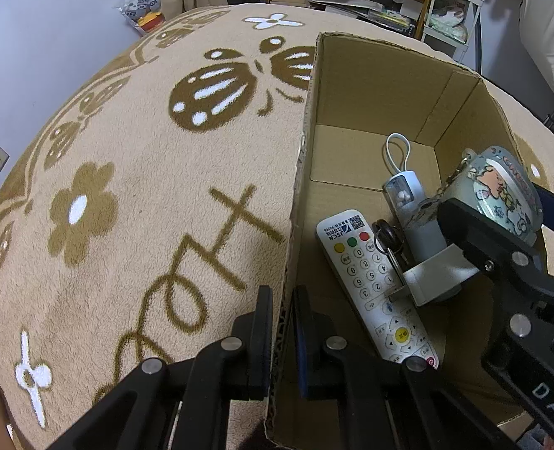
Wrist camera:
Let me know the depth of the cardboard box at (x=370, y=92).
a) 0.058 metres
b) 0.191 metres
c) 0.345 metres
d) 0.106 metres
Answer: b) 0.191 metres
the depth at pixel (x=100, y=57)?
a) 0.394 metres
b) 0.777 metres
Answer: b) 0.777 metres
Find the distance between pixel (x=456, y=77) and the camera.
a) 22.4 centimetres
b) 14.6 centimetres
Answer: b) 14.6 centimetres
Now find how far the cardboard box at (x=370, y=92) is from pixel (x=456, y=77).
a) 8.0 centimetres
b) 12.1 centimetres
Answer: a) 8.0 centimetres
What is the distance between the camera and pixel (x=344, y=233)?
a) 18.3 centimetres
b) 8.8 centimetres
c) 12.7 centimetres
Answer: a) 18.3 centimetres
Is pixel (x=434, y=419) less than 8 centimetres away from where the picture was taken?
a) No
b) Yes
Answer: b) Yes
